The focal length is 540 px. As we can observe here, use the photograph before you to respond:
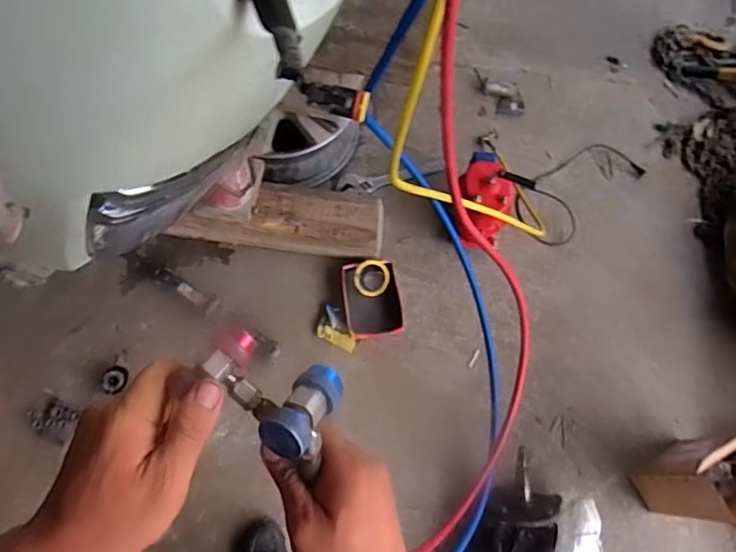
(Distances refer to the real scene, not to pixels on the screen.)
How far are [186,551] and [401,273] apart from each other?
86.1 centimetres

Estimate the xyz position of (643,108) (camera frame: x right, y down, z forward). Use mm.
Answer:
(858, -522, 1693)

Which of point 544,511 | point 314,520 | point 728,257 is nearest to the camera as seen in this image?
point 314,520

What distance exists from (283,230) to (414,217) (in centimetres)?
40.1

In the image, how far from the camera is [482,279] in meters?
1.429

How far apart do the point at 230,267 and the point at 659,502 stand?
1192mm

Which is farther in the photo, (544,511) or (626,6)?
(626,6)

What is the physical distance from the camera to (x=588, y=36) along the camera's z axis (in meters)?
1.779

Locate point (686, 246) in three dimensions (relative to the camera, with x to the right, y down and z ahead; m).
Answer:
(0.918, -0.086, 1.566)

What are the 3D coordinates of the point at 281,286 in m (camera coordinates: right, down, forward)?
(-0.234, 0.030, 1.469)

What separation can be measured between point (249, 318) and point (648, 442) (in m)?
1.063

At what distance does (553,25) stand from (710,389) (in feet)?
4.024

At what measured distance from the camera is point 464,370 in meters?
1.402

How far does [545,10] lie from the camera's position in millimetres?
1814

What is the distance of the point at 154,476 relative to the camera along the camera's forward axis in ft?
0.977

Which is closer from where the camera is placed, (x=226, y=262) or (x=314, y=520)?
(x=314, y=520)

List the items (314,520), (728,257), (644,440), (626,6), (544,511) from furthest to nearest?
(626,6), (728,257), (644,440), (544,511), (314,520)

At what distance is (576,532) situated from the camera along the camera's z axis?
3.790ft

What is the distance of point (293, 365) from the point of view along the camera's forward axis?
1422 mm

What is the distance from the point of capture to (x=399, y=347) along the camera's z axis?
1418 millimetres

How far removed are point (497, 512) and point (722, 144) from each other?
127.8cm

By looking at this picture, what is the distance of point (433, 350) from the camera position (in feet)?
4.701

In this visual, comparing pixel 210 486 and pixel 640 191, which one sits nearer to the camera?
pixel 210 486
